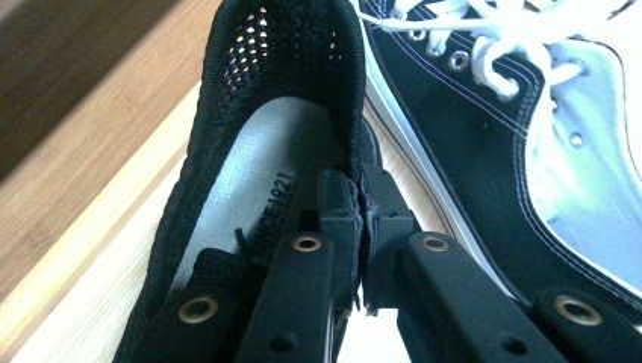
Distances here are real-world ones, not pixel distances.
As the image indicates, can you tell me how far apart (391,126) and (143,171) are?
152 mm

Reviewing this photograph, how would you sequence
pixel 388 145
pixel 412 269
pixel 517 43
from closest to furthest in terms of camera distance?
pixel 412 269 < pixel 517 43 < pixel 388 145

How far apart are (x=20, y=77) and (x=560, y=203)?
0.344 meters

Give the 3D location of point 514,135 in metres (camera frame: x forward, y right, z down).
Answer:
(0.141, 0.084, -0.020)

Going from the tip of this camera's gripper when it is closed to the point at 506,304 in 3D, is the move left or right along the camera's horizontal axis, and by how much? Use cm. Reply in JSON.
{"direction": "right", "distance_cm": 2.1}

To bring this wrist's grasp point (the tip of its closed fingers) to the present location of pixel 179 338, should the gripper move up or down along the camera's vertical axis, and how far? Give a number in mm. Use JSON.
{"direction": "down", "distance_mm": 18}

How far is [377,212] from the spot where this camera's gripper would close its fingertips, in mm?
30

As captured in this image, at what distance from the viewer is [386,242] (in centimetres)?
8.1

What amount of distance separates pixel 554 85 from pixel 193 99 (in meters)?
0.202

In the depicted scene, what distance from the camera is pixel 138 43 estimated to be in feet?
0.731

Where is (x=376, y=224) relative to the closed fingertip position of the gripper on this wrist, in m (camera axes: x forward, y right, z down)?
(-0.031, 0.003, 0.004)

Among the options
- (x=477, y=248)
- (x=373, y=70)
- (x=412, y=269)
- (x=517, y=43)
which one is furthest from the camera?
(x=373, y=70)

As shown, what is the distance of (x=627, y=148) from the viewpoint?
0.139 meters

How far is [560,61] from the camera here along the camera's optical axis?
0.140 meters

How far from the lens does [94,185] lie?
197mm

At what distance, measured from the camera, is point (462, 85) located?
15.8 cm

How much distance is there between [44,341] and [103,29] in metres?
0.200

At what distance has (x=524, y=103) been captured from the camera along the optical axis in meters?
0.136

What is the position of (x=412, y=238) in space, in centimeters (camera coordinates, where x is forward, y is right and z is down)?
(7.7, 2.2, 1.3)

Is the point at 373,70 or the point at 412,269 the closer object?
the point at 412,269

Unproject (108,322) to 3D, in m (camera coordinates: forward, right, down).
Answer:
(0.181, -0.118, 0.079)

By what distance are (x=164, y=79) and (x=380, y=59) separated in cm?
14.0

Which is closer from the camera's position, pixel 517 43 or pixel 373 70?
pixel 517 43

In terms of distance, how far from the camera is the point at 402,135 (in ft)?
0.639

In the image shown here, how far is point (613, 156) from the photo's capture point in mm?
145

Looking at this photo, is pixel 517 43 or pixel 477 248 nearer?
pixel 517 43

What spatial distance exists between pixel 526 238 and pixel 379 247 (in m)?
0.096
